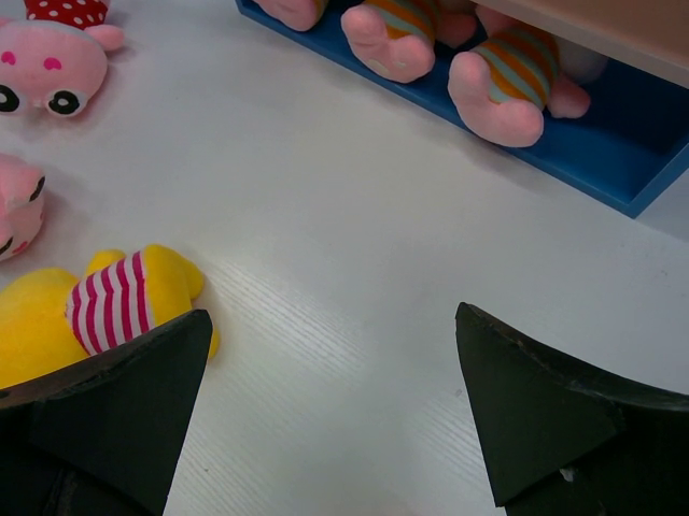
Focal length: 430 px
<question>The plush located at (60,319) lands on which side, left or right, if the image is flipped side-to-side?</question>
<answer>right</answer>
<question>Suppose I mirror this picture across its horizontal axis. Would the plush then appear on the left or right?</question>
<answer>left</answer>
